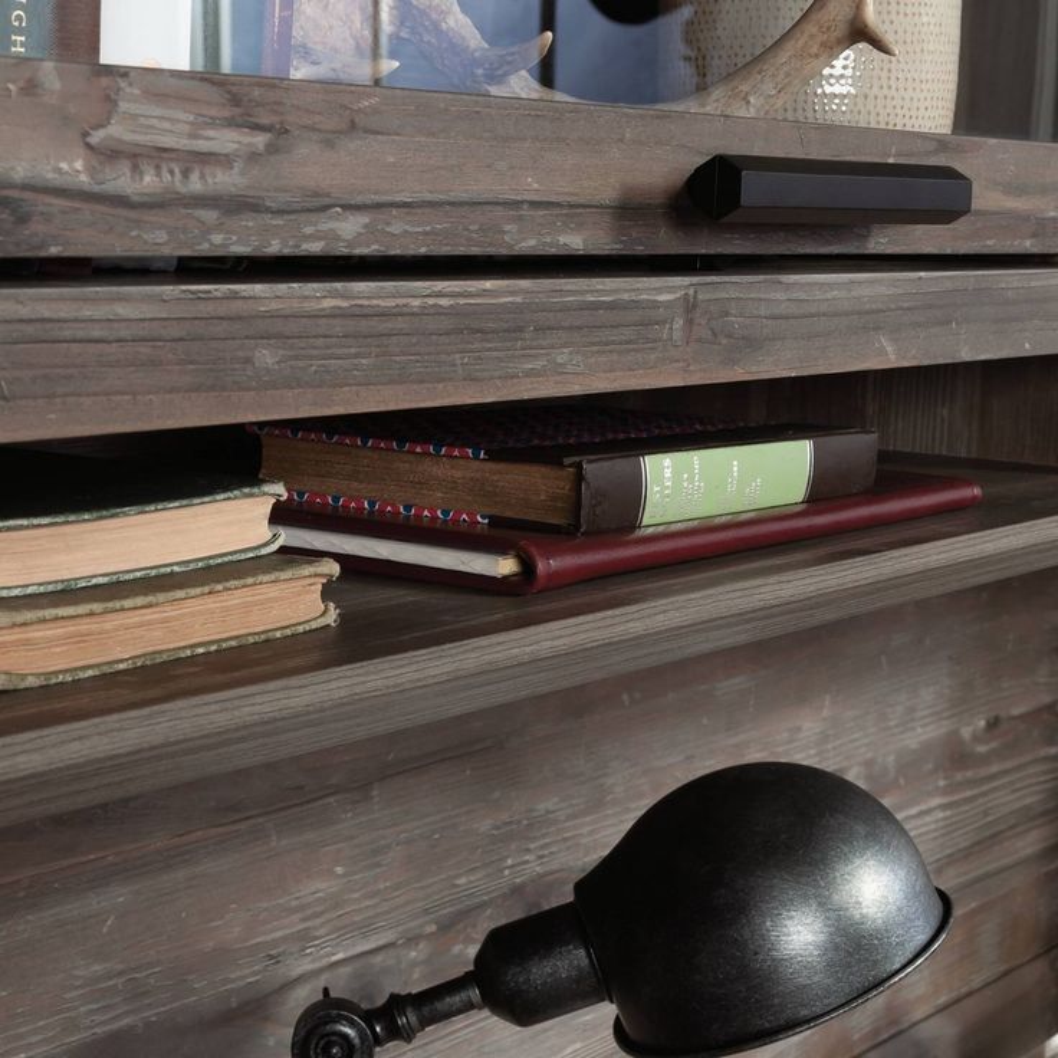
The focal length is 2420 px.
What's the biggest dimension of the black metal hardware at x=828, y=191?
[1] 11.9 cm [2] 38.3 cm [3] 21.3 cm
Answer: [1] 11.9 cm
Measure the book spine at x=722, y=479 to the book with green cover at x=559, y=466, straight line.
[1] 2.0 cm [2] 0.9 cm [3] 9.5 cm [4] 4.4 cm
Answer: [3] 9.5 cm
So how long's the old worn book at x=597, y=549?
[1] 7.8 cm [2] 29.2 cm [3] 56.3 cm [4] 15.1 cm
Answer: [2] 29.2 cm
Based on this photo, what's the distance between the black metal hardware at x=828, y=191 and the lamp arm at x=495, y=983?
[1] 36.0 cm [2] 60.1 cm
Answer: [1] 36.0 cm
